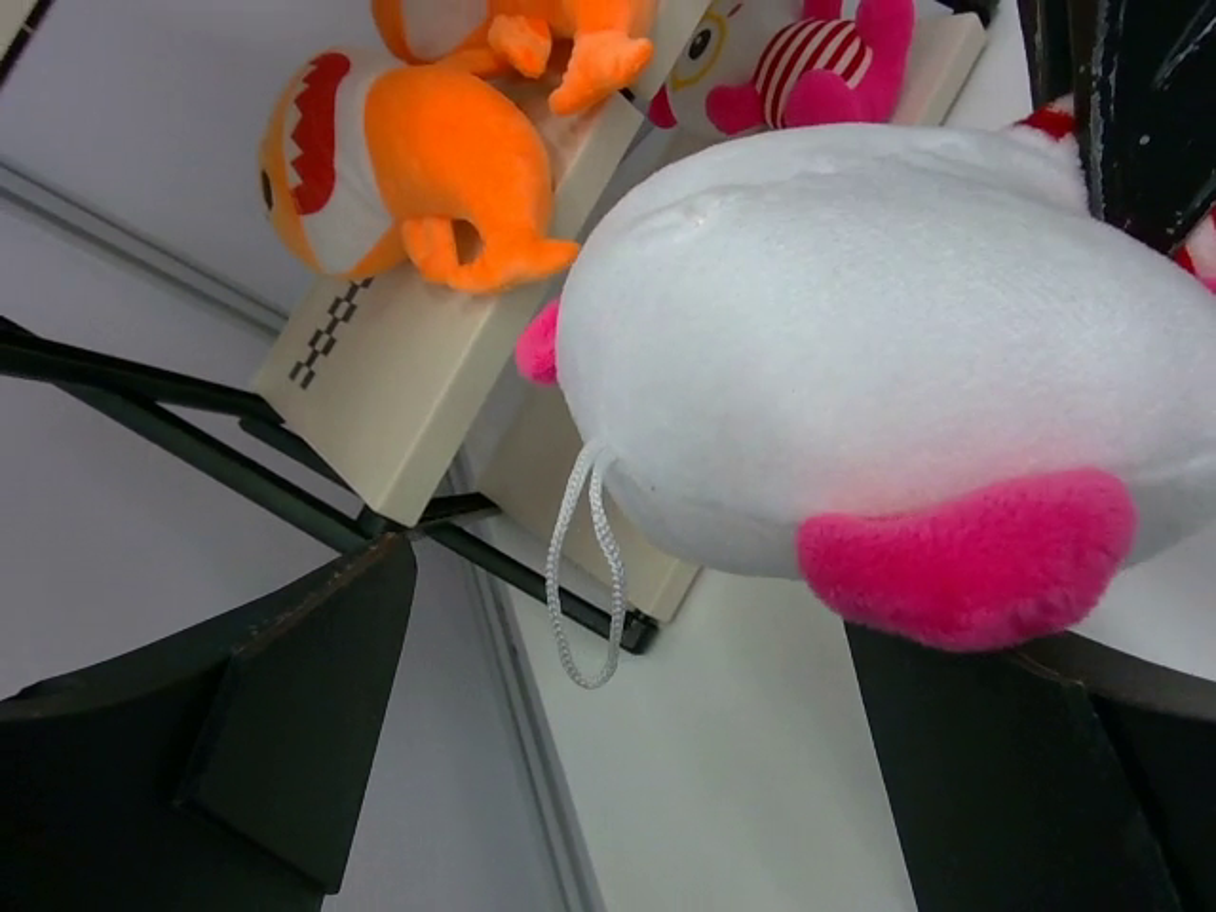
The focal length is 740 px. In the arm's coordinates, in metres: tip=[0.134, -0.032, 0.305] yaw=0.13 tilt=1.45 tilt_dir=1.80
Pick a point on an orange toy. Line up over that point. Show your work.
Orange toy: at (382, 151)
Going straight down, the gripper lands at: (1027, 750)
Error right in the picture ≈ -0.141 m
Error up in the picture ≈ 0.238 m
Picture right, in the arm's axes = (cos(yaw), sin(yaw)) = (cos(0.13), sin(0.13)) = (0.992, 0.130)
Picture up, in the arm's axes = (-sin(yaw), cos(yaw)) = (-0.130, 0.992)
Move = error right × picture right + error up × picture up = -0.141 × (0.992, 0.130) + 0.238 × (-0.130, 0.992) = (-0.171, 0.218) m
Goal = tip + move = (0.134, -0.032) + (-0.171, 0.218) = (-0.037, 0.186) m
Distance to move = √((-0.171)² + 0.218²) = 0.277 m
Already lined up (within 0.02 m)? 0.277 ≥ 0.02, so no
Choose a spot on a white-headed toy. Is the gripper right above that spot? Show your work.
White-headed toy: at (859, 360)
Going straight down, the gripper lands at: (1027, 750)
Error right in the picture ≈ 0.065 m (measured parallel to the ground, though from here the point appears left of the landing spot)
Error up in the picture ≈ -0.004 m
Picture right, in the arm's axes = (cos(yaw), sin(yaw)) = (cos(0.13), sin(0.13)) = (0.992, 0.130)
Picture up, in the arm's axes = (-sin(yaw), cos(yaw)) = (-0.130, 0.992)
Move = error right × picture right + error up × picture up = 0.065 × (0.992, 0.130) + (-0.004) × (-0.130, 0.992) = (0.065, 0.004) m
Goal = tip + move = (0.134, -0.032) + (0.065, 0.004) = (0.199, -0.028) m
Distance to move = √(0.065² + 0.004²) = 0.065 m
Lined up (within 0.02 m)? 0.065 ≥ 0.02, so no
